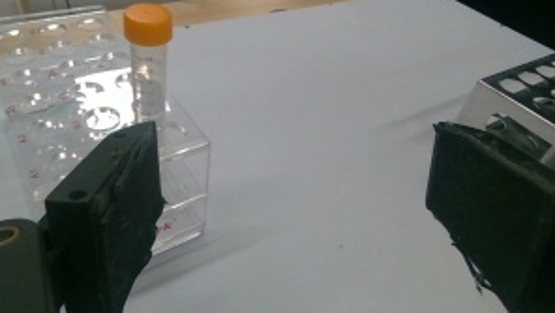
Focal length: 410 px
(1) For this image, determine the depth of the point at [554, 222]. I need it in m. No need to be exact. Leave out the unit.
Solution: 0.07
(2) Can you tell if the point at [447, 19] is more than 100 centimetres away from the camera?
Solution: No.
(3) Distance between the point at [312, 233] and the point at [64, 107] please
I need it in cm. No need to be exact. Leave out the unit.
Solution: 16
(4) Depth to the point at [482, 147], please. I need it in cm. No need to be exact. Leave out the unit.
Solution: 8
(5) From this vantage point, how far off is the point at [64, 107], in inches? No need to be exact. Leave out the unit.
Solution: 8
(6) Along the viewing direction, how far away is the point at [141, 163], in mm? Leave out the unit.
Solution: 83
